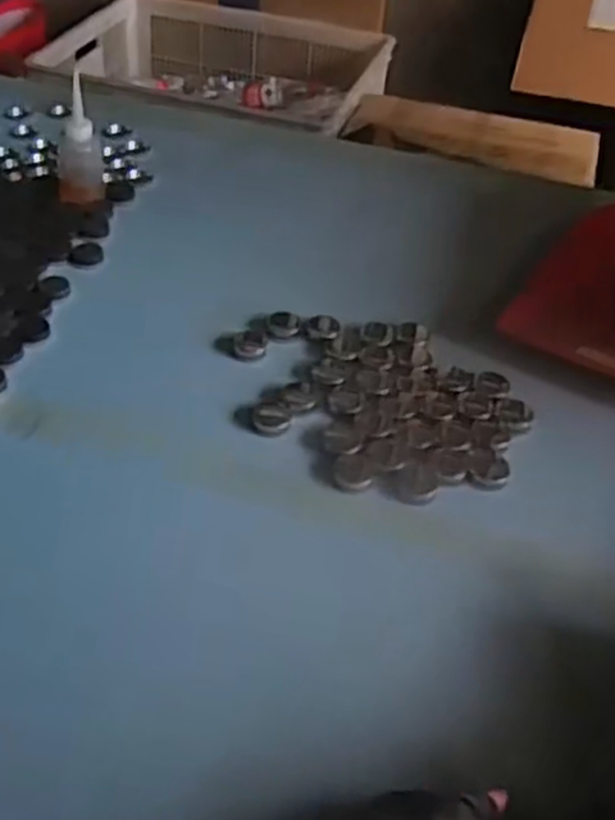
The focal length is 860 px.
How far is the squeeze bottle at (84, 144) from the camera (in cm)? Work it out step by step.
Edge pixels: (76, 68), (82, 205)
True size: about 15.9 cm
Apparent size = sqrt((82 - 76)^2 + (205 - 68)^2) = 137 px
Depth = focal length * true size / apparent size = 860 * 15.9 / 137 = 99.8 cm
